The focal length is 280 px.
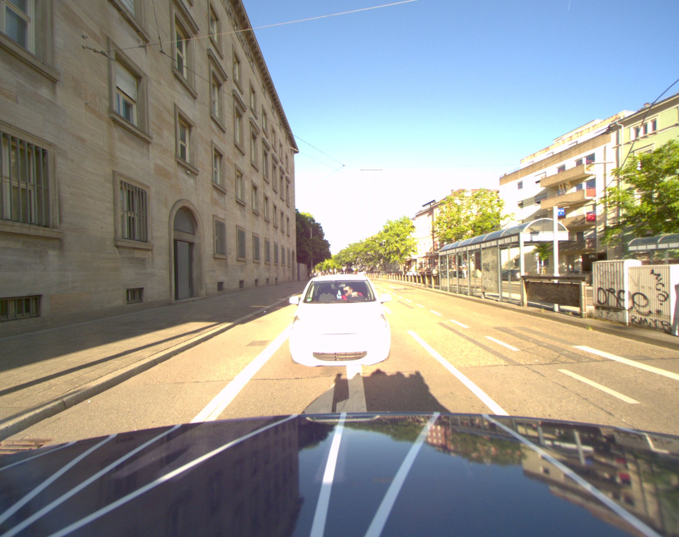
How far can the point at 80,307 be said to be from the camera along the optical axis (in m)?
7.81

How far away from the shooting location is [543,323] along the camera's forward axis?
7642 millimetres

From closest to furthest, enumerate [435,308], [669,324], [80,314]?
1. [669,324]
2. [80,314]
3. [435,308]

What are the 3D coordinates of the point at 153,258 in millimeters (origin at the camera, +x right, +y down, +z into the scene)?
(-7246, -369, 10849)

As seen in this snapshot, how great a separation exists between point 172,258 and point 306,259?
133ft

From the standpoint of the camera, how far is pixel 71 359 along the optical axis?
522 centimetres

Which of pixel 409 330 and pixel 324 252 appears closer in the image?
pixel 409 330

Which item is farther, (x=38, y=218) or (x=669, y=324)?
(x=38, y=218)

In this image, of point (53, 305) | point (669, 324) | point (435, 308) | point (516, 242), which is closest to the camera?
point (669, 324)

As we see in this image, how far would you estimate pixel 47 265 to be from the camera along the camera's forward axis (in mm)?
7026

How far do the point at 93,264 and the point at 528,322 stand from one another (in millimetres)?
12841

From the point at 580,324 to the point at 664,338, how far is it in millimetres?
1570

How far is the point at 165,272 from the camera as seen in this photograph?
11.4 metres

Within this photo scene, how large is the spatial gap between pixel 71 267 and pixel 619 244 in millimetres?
35070

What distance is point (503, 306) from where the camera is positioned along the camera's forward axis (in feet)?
34.0

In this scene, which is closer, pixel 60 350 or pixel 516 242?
pixel 60 350

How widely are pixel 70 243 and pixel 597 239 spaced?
137 feet

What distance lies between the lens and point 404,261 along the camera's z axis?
7747cm

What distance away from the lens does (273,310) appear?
12774 millimetres

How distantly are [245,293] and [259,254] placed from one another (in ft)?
15.5

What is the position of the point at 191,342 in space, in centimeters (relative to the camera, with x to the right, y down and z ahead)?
(-356, 177, 664)

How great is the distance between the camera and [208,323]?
886cm

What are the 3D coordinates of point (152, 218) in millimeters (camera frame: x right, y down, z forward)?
(-7243, -1918, 10811)
